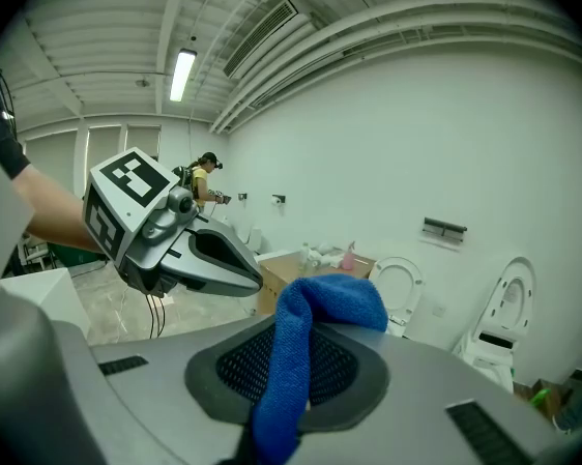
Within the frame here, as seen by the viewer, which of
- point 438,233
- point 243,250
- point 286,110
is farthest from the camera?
point 286,110

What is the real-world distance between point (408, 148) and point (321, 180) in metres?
0.856

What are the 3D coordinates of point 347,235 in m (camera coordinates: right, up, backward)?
(0.529, -0.027, -1.415)

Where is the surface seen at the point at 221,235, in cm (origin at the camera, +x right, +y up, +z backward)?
(-8.4, -0.3, -17.9)

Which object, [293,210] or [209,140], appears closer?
[293,210]

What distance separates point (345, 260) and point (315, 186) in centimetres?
90.1

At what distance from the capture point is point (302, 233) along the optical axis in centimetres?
183.7

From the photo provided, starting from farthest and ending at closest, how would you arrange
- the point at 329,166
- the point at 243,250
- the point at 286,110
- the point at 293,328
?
1. the point at 286,110
2. the point at 329,166
3. the point at 243,250
4. the point at 293,328

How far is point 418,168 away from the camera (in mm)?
911

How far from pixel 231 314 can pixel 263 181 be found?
185.6 centimetres

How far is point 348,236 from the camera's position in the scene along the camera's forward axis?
4.628 ft

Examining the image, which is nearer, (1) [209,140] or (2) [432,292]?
(2) [432,292]

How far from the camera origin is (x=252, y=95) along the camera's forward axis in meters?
1.753

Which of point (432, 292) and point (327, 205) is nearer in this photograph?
point (432, 292)

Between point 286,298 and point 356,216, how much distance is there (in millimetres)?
1386

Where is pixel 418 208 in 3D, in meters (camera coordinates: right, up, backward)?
(0.930, 0.183, -0.947)

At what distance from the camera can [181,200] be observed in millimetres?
143

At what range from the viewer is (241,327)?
8.0cm

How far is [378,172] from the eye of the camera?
1.143 meters

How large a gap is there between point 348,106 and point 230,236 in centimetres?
172.4

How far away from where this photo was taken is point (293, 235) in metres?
1.956

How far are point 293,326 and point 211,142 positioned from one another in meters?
3.950

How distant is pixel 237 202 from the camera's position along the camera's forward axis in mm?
3042
